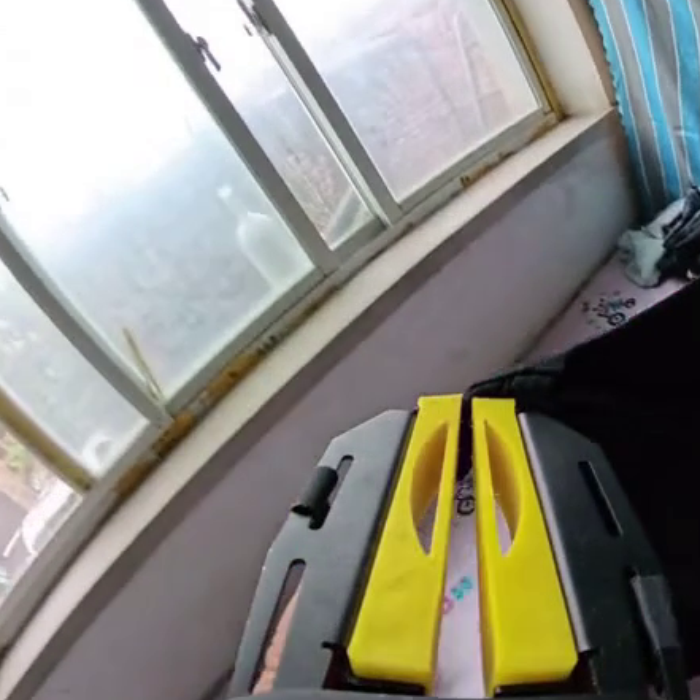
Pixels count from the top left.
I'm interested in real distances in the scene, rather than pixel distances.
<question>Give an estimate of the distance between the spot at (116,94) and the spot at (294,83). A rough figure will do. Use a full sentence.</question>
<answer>Measured in 3D, the distance from the spot at (116,94) to the spot at (294,83) is 16 inches.</answer>
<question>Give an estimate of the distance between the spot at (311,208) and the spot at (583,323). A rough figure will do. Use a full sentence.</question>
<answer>Measured in 3D, the distance from the spot at (311,208) to the spot at (583,323) is 33 inches.</answer>
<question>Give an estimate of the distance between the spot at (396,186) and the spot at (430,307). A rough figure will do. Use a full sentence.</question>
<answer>Measured in 3D, the distance from the spot at (396,186) to the spot at (430,307) is 15 inches.</answer>
